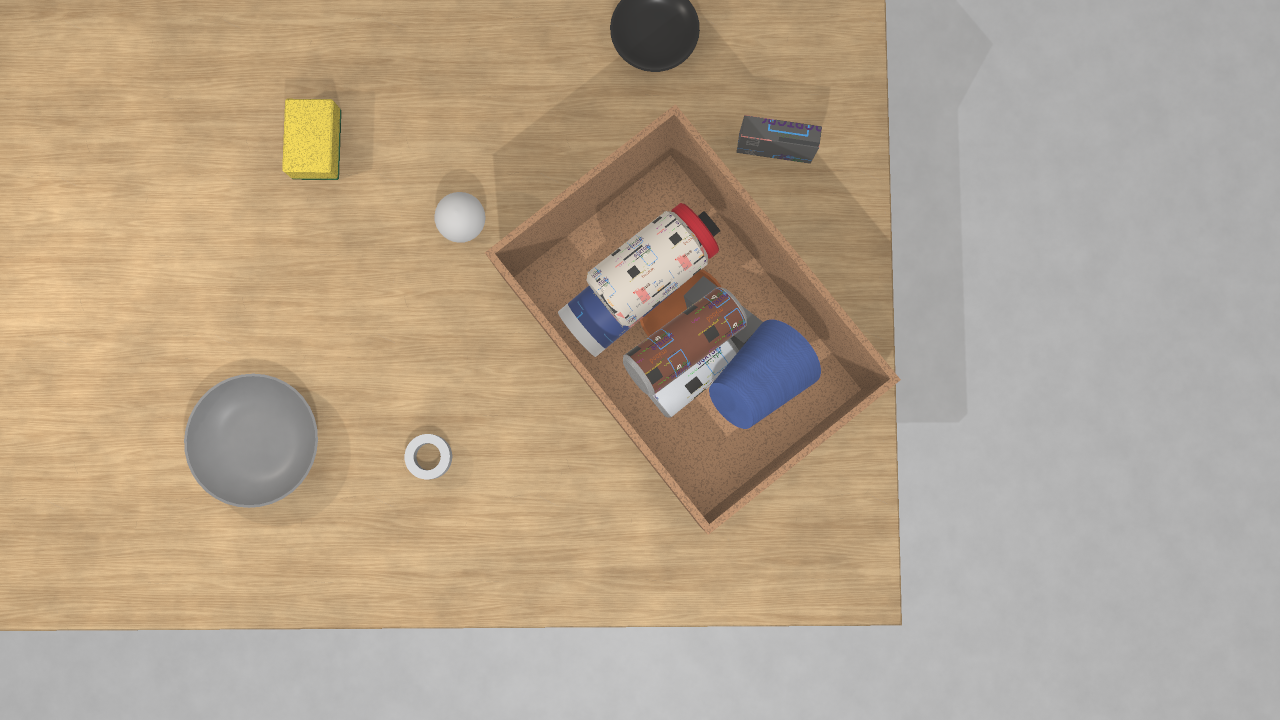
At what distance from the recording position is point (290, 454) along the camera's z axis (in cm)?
141.3

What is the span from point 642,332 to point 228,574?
56.6 cm

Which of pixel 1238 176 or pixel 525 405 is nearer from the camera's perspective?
pixel 525 405

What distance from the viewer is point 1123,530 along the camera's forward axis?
2.192 meters

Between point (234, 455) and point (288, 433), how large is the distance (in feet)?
0.225

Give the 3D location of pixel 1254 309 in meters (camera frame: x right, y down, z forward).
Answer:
(1.150, -0.095, 2.230)

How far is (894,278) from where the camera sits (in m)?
2.236

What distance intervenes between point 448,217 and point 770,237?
1.240 feet

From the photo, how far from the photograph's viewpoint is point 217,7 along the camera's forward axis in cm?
146.7

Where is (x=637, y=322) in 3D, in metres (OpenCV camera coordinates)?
(-0.003, -0.045, 1.427)

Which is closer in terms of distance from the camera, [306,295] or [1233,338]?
[306,295]

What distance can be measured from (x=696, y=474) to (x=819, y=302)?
0.861 ft

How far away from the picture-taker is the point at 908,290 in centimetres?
223.4

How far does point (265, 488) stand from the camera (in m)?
1.401

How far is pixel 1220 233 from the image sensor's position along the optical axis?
224.3cm

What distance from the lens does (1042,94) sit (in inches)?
89.31

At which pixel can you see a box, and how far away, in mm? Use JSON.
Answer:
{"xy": [778, 139], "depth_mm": 1377}
